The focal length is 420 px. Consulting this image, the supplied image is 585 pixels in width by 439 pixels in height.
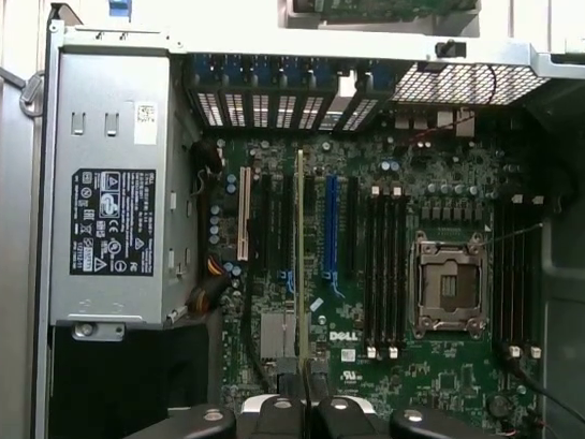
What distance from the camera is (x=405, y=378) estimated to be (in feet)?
1.314

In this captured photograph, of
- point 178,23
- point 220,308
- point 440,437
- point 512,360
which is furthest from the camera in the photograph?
point 178,23

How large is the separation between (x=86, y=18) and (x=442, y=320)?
0.457 metres

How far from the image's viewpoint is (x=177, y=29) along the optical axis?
25.4 cm

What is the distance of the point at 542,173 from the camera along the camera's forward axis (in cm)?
42.2

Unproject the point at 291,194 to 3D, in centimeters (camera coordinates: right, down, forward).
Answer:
(-0.1, -2.3, 40.1)

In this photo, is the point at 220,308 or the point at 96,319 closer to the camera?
the point at 96,319

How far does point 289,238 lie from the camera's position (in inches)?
15.73

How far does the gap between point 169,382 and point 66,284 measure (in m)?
0.085

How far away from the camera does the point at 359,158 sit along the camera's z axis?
0.412 meters

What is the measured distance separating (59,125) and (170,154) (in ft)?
0.219

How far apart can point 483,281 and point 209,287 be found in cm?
26.2

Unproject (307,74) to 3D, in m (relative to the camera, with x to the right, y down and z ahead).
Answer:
(0.010, -0.100, 0.295)

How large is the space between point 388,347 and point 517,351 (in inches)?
4.69

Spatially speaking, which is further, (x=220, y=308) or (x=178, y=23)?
(x=178, y=23)

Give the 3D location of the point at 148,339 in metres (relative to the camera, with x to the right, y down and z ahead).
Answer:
(-0.086, 0.072, 0.246)

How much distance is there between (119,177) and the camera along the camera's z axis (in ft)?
0.823

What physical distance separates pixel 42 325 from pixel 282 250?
0.701 ft

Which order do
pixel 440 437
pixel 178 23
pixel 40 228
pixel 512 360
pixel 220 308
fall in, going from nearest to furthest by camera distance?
1. pixel 440 437
2. pixel 40 228
3. pixel 220 308
4. pixel 512 360
5. pixel 178 23

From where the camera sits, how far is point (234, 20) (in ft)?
1.400

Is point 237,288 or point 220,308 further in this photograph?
point 237,288

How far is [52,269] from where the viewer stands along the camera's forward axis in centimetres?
24.4

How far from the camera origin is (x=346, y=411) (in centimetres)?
10.3
